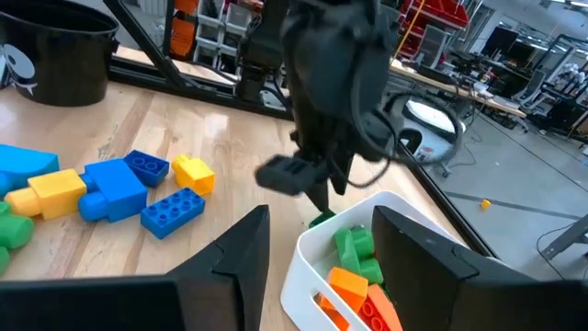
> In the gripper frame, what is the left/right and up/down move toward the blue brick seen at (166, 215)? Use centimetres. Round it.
Shift 15 centimetres left and 10 centimetres down.
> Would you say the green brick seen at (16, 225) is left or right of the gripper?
Left!
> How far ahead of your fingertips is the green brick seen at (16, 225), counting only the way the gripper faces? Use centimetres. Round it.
Close to 12 centimetres.
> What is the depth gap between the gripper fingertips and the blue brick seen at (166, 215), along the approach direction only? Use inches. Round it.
7 inches more.
